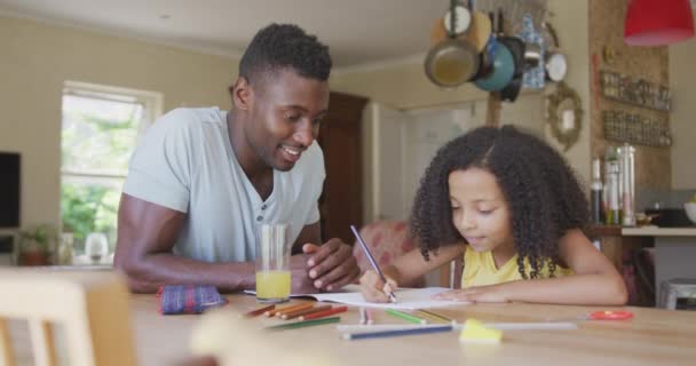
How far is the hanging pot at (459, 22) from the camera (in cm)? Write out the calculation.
Edge pixels: (457, 5), (457, 34)
Real span parallel to the image plane ≈ 18.5 cm
Span in pixels = 34 - 5 = 29 px
Focal length ≈ 730 px
Distance = focal length * real span / span in pixels = 730 * 18.5 / 29 = 465.7 cm
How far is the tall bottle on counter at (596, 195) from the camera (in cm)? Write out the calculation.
Edge pixels: (595, 157), (597, 224)
Real span parallel to the image plane ≈ 39.5 cm
Span in pixels = sqrt((597 - 595)^2 + (224 - 157)^2) = 67 px
Distance = focal length * real span / span in pixels = 730 * 39.5 / 67 = 430.4 cm
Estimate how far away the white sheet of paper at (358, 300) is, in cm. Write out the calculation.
Edge pixels: (292, 297), (452, 300)
Real span parallel to the image plane ≈ 28.6 cm
Span in pixels = sqrt((452 - 292)^2 + (300 - 297)^2) = 160 px
Distance = focal length * real span / span in pixels = 730 * 28.6 / 160 = 130.5 cm
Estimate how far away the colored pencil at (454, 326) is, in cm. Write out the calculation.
Edge pixels: (336, 326), (576, 324)
Real span parallel to the image plane ≈ 30.7 cm
Span in pixels = sqrt((576 - 336)^2 + (326 - 324)^2) = 240 px
Distance = focal length * real span / span in pixels = 730 * 30.7 / 240 = 93.4 cm
